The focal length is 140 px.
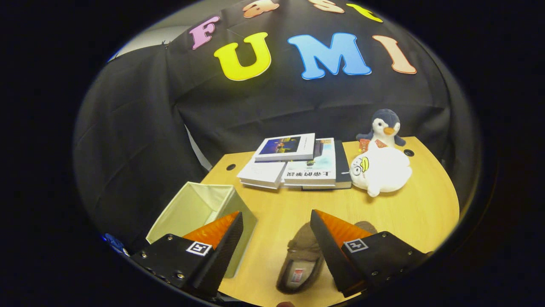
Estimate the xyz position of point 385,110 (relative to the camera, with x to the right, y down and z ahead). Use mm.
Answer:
(351, -178, 321)

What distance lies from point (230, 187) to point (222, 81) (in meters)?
0.697

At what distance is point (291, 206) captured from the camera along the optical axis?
1.301 ft

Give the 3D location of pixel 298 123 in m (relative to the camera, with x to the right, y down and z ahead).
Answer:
(0.118, -0.218, 0.714)

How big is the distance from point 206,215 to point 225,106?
670 millimetres

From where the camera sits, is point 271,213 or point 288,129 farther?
point 288,129

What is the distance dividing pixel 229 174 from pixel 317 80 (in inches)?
26.48

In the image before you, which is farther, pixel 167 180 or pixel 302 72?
pixel 167 180

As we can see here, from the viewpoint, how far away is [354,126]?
0.640m

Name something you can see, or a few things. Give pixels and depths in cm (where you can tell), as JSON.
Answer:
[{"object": "storage box", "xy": [200, 213], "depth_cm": 38.1}, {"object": "bench", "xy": [400, 213]}, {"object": "brown shoe", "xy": [303, 260], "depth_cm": 19.9}]

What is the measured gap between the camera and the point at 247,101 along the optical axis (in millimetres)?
695

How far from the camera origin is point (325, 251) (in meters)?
0.084

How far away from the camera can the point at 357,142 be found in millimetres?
584

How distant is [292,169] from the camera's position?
43.9cm

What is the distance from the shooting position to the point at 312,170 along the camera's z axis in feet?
1.343

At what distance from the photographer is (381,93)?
0.465m

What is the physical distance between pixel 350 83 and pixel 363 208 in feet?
2.008
